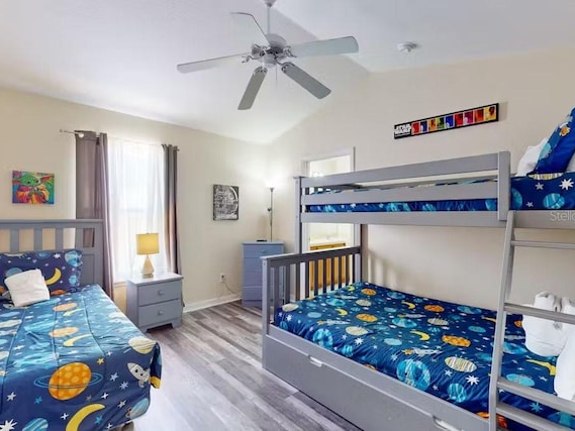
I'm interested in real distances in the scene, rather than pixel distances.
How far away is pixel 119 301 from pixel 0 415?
2220mm

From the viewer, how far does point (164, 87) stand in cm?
308

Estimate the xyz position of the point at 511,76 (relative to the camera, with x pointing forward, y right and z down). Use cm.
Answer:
(248, 184, -114)

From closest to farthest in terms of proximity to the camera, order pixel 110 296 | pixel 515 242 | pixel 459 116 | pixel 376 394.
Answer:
1. pixel 515 242
2. pixel 376 394
3. pixel 459 116
4. pixel 110 296

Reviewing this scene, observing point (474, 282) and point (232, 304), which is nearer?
point (474, 282)

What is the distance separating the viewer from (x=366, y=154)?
3.49 metres

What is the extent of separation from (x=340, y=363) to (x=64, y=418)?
1.55 meters

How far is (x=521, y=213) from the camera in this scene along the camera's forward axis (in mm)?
1550

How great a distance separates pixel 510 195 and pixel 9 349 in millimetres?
2891

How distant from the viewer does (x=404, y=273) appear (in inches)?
125

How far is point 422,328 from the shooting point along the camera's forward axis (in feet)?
6.82

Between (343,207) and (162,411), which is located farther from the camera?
(343,207)

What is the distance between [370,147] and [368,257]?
127 centimetres

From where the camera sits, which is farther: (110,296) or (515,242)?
(110,296)

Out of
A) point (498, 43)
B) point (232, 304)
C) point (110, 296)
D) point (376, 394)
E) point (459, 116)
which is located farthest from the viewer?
point (232, 304)

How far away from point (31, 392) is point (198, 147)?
3.23 m

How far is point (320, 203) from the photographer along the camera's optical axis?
2736mm

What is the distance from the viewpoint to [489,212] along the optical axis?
5.72ft

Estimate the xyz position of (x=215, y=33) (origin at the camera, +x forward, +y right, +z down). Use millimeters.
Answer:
(2475, -593, -1499)

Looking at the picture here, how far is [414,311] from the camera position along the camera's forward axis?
246cm

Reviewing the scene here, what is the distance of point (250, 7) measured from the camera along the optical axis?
226cm

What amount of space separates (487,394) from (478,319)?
104 centimetres

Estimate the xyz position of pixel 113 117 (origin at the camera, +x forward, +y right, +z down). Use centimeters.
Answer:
(342, -199, -112)
